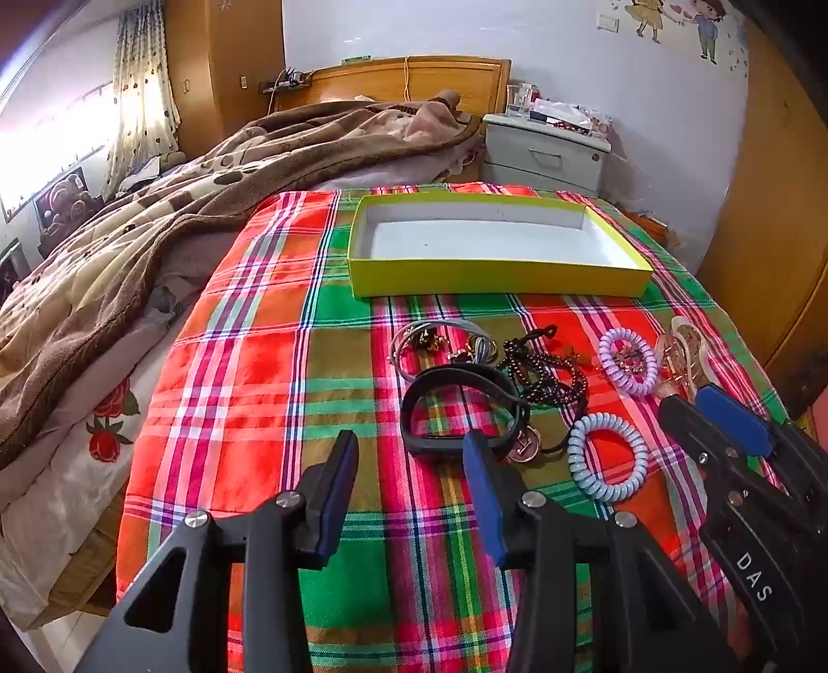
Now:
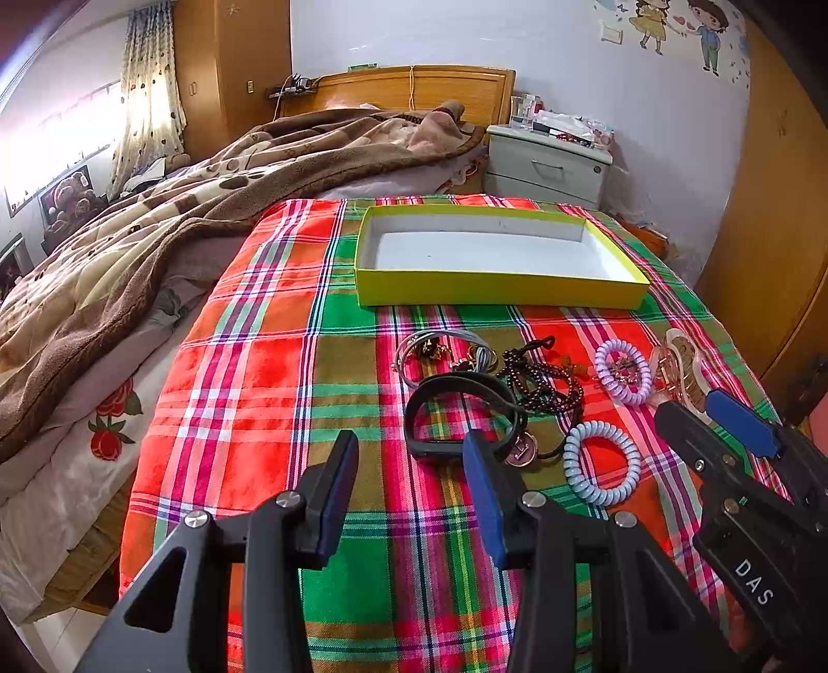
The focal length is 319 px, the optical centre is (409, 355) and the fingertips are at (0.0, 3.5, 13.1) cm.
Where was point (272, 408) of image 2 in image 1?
[264, 405]
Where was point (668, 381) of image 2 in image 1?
[674, 370]
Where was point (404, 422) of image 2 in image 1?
[401, 417]
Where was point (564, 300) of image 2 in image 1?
[566, 287]
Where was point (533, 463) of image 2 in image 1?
[536, 458]
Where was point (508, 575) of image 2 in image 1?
[511, 575]
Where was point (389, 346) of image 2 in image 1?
[385, 337]
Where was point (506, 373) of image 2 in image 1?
[506, 364]
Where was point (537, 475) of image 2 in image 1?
[541, 471]
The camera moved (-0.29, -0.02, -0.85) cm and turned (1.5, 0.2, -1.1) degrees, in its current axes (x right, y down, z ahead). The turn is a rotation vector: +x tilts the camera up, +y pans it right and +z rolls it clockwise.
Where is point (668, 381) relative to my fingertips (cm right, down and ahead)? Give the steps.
In image 1: (674, 370)
Lens distortion: too large to triangulate
Estimated depth ≈ 17.7 cm
Right of the camera ≈ 19.1 cm
Down from the camera ≈ 1.9 cm
From the fingertips = (right, down, depth) - fingertips = (19.1, 1.9, 17.7) - (0.0, 3.5, 13.1) = (19.1, -1.6, 4.6) cm
Would closing now pinch that exact spot? no
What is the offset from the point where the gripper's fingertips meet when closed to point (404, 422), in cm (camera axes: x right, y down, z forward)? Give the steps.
In image 1: (401, 417)
Lens distortion: small
Without the rotation = (401, 417) rotated by (-1.5, -0.2, 1.1) degrees = (399, 426)
Shift in x = 399 - 404 = -5 px, too small to triangulate
Estimated depth ≈ 17.2 cm
Right of the camera = (x - centre x) · depth / focal length = (404 - 409) · 17.2 / 319 = -0.3 cm
Down from the camera = (y - centre y) · depth / focal length = (422 - 355) · 17.2 / 319 = 3.6 cm
From the fingertips = (right, down, depth) - fingertips = (-0.3, 3.6, 17.2) - (0.0, 3.5, 13.1) = (-0.3, 0.1, 4.1) cm
Would closing now pinch that exact spot? no
